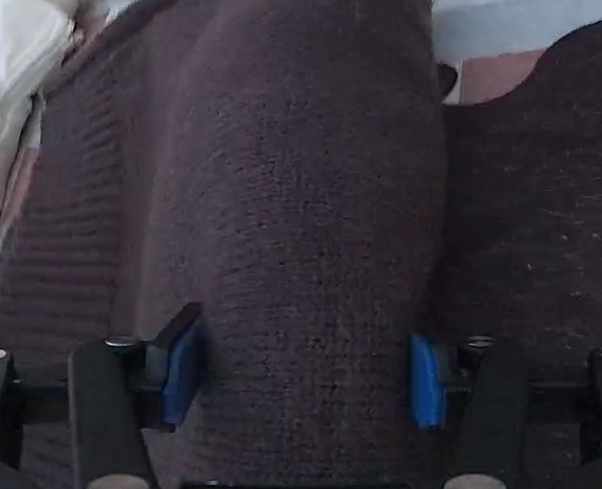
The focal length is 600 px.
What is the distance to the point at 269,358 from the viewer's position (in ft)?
0.384

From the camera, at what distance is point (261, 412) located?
116 mm

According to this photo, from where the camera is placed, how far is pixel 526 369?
0.285ft

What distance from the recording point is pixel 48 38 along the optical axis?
0.471m

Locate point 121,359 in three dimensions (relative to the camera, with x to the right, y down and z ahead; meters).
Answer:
(-0.029, 0.019, 0.096)

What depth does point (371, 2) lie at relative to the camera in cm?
14.4

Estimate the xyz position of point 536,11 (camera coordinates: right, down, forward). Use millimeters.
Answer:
(84, -80, 191)

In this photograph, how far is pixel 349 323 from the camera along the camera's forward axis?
11.6cm

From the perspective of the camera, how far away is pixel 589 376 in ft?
0.284

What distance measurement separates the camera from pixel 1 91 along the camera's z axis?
18.23 inches

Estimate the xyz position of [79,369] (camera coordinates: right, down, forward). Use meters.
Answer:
(-0.034, 0.020, 0.087)

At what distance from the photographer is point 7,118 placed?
468 mm

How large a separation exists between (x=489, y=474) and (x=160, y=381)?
58 millimetres
